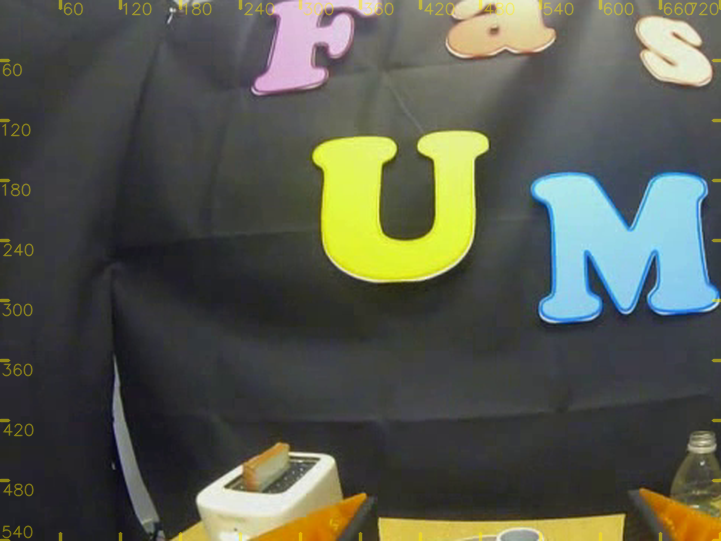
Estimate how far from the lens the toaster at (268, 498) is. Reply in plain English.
The toaster at (268, 498) sits about 43.8cm away.
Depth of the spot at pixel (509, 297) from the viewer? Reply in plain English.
About 74.3cm.
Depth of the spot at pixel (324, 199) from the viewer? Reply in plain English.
About 82.9cm.
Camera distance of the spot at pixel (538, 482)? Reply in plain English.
Its depth is about 67.3cm.
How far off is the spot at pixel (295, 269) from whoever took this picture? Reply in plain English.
I'd estimate 81.5cm.
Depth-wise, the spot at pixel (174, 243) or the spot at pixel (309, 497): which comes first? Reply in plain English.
The spot at pixel (309, 497) is the nearer one.
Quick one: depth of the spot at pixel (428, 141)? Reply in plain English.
Roughly 81.9cm from the viewpoint.
